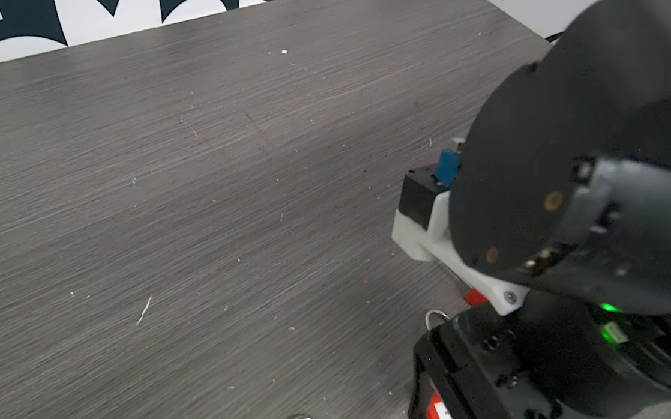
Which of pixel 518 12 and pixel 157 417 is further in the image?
pixel 518 12

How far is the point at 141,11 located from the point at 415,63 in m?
0.366

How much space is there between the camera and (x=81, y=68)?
42.8 cm

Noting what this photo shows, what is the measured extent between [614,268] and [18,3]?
21.89 inches

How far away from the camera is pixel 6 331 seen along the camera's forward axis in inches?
9.88

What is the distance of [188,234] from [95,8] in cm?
32.4

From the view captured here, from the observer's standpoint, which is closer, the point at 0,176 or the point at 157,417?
the point at 157,417

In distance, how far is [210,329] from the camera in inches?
11.45

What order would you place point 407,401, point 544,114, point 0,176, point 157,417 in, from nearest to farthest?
point 544,114
point 157,417
point 407,401
point 0,176

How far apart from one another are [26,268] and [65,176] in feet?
0.305

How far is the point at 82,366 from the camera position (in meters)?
0.251

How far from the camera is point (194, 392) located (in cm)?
26.1

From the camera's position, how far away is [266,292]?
32.1 centimetres

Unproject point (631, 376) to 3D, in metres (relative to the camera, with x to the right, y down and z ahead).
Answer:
(0.102, 0.056, 0.155)

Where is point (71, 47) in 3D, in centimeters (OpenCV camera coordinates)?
(-31.2, -17.9, 44.5)

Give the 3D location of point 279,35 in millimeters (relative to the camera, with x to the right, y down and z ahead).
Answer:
(-78, -217, 551)

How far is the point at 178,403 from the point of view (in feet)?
0.834

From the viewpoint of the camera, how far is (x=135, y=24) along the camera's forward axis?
0.508m

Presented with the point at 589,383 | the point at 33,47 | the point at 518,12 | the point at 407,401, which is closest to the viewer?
the point at 589,383

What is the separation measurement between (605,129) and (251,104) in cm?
40.1

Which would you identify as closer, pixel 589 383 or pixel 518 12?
pixel 589 383

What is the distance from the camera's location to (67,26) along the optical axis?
1.485 ft

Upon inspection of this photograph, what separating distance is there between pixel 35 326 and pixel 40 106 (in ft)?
0.769
